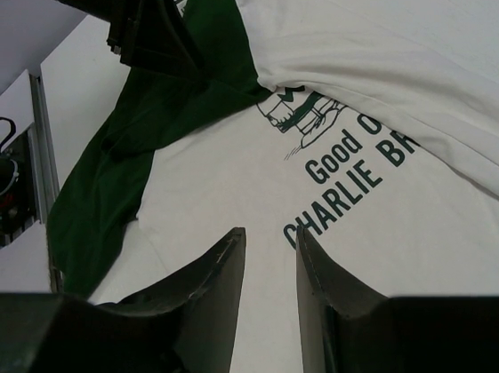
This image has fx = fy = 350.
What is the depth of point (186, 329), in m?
0.06
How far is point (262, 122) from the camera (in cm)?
39.8
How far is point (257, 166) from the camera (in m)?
0.38
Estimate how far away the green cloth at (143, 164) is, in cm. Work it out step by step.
Actual size ≈ 42.2 cm
Opposite edges: (63, 284), (241, 21)
Size in the image = sqrt((241 - 63)^2 + (284 - 21)^2) = 318 px
Depth = focal length * actual size / size in the image = 350 * 42.2 / 318 = 46.4 cm
